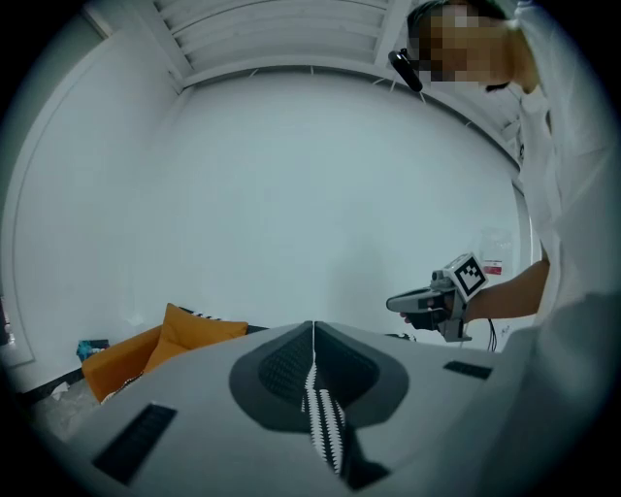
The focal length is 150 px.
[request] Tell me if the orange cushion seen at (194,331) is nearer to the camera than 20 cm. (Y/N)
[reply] N
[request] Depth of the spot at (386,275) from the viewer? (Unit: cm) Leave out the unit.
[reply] 75.3
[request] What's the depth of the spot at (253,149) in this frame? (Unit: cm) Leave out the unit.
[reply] 79.2
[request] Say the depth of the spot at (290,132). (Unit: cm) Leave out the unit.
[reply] 80.0
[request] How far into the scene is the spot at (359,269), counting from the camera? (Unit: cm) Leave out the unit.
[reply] 75.5
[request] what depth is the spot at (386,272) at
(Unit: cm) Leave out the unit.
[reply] 75.4
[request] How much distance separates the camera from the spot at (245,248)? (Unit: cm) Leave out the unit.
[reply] 75.7
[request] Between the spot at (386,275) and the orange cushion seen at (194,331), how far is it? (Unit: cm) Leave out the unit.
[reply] 105.0
